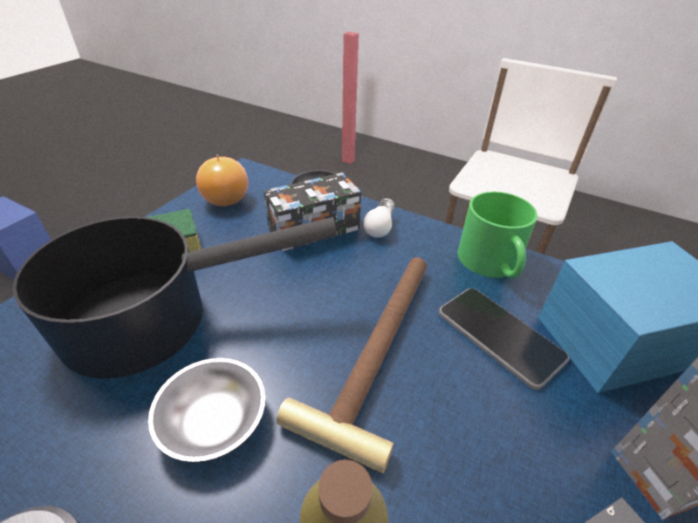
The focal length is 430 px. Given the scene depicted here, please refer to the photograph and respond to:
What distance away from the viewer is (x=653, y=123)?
2204 millimetres

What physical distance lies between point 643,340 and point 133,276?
1.955 ft

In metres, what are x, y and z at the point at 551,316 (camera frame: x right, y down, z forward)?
(0.244, 0.067, 0.511)

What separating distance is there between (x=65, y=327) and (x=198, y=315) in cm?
14.1

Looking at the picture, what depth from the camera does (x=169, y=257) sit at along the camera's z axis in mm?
551

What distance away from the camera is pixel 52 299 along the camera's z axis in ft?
1.62

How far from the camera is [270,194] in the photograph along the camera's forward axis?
0.61 m

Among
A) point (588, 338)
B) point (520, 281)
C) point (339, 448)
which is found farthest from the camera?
point (520, 281)

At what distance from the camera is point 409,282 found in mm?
545

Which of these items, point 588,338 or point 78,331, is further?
point 588,338

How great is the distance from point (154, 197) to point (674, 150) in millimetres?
2823

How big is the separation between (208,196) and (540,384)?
0.53 m

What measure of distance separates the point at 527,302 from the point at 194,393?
41.9 cm

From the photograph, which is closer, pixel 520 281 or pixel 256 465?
pixel 256 465

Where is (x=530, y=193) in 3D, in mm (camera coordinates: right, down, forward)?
(711, -265, 1672)

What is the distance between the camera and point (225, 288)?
0.56 metres

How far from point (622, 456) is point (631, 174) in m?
2.49

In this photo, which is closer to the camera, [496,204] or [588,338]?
[588,338]

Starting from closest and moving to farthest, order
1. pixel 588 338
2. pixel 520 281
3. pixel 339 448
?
1. pixel 339 448
2. pixel 588 338
3. pixel 520 281

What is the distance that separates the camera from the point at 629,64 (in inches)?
83.37

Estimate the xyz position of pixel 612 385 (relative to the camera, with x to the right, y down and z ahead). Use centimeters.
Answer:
(28.0, 13.3, 45.4)

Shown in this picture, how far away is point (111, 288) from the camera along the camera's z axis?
0.55 metres

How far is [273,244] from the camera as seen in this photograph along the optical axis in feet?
1.54
